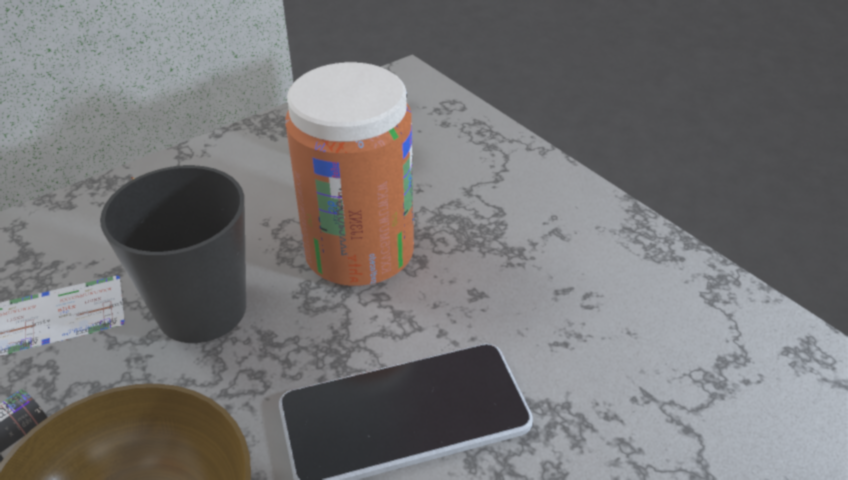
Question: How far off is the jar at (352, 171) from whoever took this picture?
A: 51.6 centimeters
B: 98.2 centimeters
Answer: A

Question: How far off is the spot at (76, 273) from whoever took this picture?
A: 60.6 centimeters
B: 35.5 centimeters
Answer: A

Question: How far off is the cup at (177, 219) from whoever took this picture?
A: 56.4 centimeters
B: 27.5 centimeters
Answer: A

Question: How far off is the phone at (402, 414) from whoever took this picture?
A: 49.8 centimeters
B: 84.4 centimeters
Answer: A

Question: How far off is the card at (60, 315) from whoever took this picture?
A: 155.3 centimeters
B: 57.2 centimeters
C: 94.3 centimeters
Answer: B

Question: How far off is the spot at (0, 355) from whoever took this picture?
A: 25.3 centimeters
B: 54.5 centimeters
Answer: B

